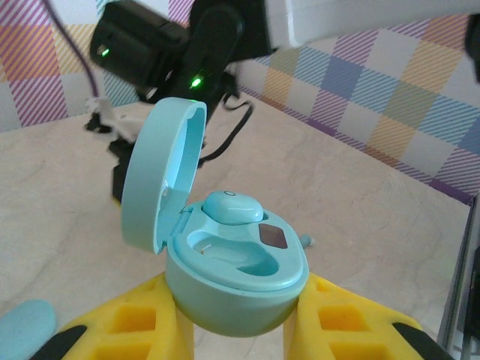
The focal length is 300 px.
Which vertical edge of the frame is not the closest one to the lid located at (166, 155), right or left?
Right
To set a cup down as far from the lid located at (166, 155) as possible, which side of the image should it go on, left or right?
Right
